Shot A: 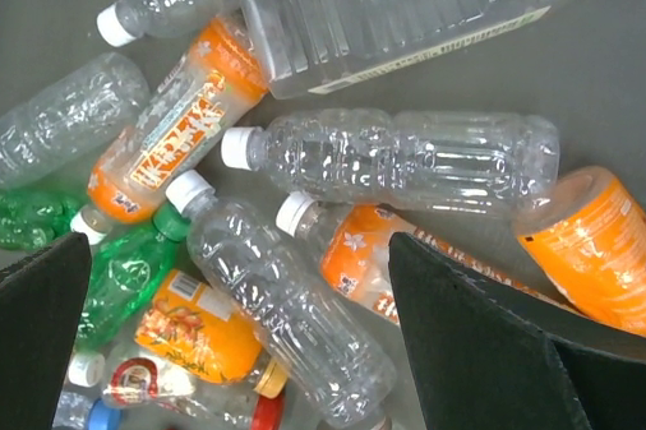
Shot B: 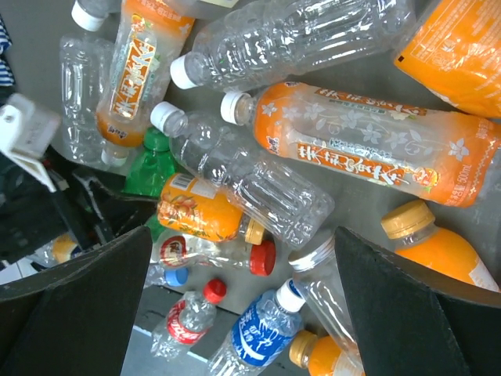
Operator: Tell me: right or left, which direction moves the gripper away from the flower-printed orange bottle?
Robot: left
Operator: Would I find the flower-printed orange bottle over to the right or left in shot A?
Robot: left
